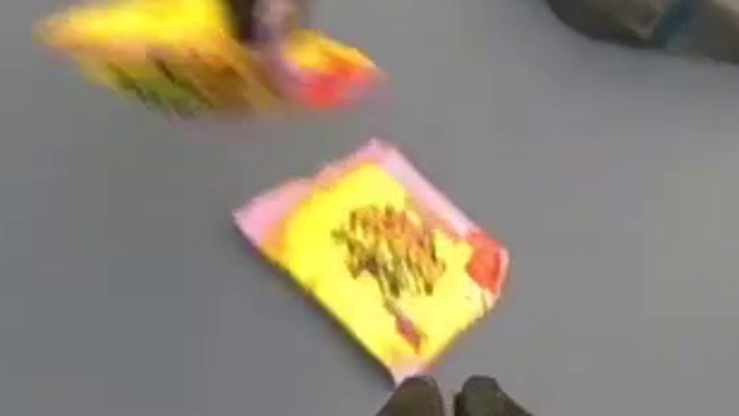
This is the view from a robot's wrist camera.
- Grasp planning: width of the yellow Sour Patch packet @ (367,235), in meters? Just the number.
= 0.077
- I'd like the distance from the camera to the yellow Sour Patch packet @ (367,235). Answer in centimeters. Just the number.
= 26.7
